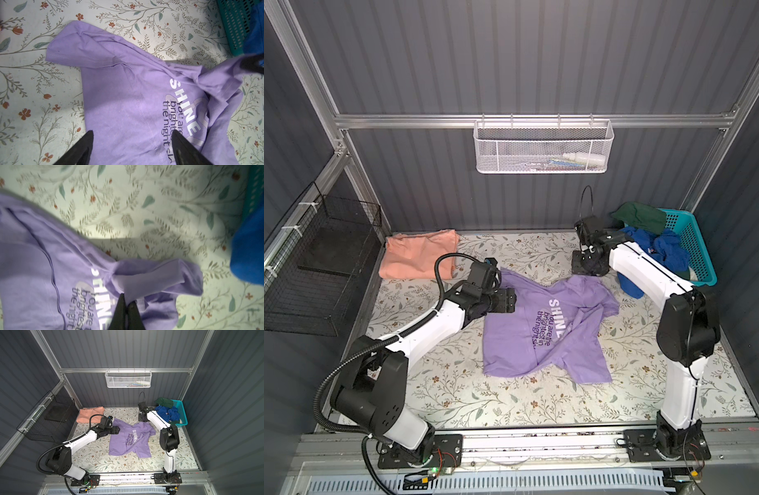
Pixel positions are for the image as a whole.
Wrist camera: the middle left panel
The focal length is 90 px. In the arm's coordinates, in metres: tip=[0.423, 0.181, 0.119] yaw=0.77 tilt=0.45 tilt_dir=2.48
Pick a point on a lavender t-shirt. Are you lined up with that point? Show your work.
Lavender t-shirt: pixel (36, 271)
Spot straight below the gripper: (129, 273)
Offset right in the picture ≈ -0.215 m
Offset up in the picture ≈ -0.008 m, after correcting for the viewing angle (in raw pixels, the point is above the landing spot)
Picture right, in the arm's axes = (cos(yaw), sin(yaw)) = (cos(0.77), sin(0.77)) = (0.718, 0.696)
Picture up, in the arm's axes = (-sin(yaw), cos(yaw)) = (-0.696, 0.718)
Move = offset right × picture right + offset up × picture up = -0.215 × (0.718, 0.696) + (-0.008) × (-0.696, 0.718) = (-0.149, -0.155) m
New position = tip + move = (0.423, 0.181) + (-0.149, -0.155) = (0.274, 0.026) m
Length of the move = √((-0.149)² + (-0.155)²) = 0.215 m
Lined up (within 0.02 m)? 0.215 ≥ 0.02, so no
